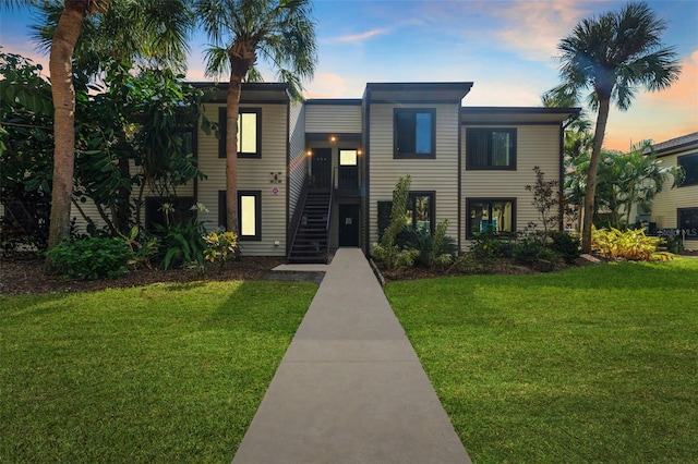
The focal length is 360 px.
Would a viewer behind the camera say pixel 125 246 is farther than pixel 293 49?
No

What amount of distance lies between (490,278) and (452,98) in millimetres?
7527

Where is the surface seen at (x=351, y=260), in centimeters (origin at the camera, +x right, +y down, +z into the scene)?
(9, 97, 1227)

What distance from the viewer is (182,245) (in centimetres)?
1017

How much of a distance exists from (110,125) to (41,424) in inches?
383

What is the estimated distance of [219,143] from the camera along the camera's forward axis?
13.4 meters

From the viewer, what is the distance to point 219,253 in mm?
9828

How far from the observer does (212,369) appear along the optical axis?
3.81 meters

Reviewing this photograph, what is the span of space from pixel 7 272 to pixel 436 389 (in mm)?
10652

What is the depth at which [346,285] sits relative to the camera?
8461mm

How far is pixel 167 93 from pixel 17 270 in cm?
603

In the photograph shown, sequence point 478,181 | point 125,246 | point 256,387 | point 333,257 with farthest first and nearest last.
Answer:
point 478,181 → point 333,257 → point 125,246 → point 256,387

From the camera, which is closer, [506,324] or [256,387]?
[256,387]

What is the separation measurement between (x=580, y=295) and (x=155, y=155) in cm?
1165

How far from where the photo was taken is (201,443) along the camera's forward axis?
2531 mm

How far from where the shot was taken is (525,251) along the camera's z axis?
40.2ft

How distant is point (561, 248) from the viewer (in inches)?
498

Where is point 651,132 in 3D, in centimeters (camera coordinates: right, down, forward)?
(2124, -700, 2559)

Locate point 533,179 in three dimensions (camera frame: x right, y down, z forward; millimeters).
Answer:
(7855, -2248, 15500)

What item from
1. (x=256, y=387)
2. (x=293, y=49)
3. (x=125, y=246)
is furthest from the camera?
(x=293, y=49)

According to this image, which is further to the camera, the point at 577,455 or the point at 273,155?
the point at 273,155

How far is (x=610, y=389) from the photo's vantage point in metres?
3.40

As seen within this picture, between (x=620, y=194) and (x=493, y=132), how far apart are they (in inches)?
433
